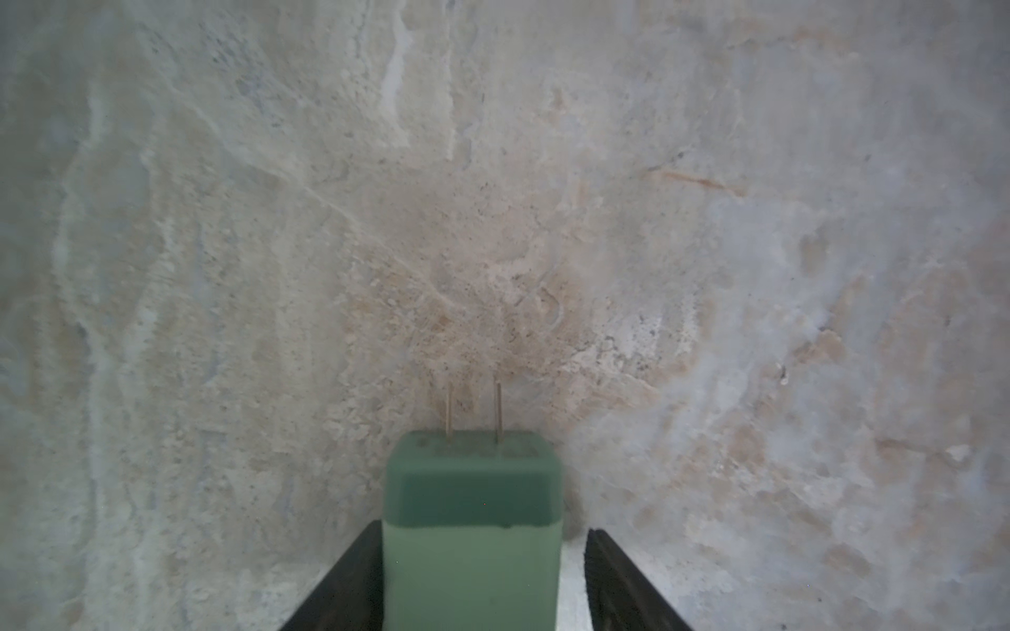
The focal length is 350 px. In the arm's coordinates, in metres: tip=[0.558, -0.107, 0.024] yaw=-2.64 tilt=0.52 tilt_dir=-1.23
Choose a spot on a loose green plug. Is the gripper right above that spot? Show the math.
Loose green plug: pixel (473, 480)
Where the gripper would land: (491, 529)
Offset right in the image ≈ -0.006 m
Offset up in the image ≈ 0.018 m
Image right, in the arm's axes = (cos(yaw), sin(yaw)) = (cos(-2.64), sin(-2.64)) = (-0.877, -0.481)
Image up, in the arm's axes = (-sin(yaw), cos(yaw)) = (0.481, -0.877)
Move = offset right · image right + offset up · image up = -0.006 · (-0.877, -0.481) + 0.018 · (0.481, -0.877) = (0.014, -0.013) m
Target = tip + move = (0.558, -0.107) + (0.014, -0.013) = (0.572, -0.120) m
Distance to move = √(0.014² + (-0.013)²) = 0.019 m
Lined up (within 0.02 m)? 0.019 < 0.02, so yes
